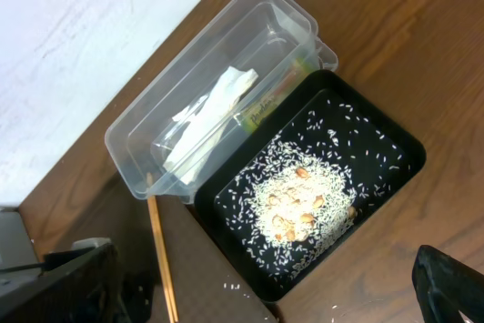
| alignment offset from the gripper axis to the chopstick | 148 mm to the left, then 308 mm down. |
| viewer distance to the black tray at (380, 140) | 387 mm. |
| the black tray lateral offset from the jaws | 151 mm to the right. |
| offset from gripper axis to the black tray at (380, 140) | 151 mm to the right, then 63 mm down. |
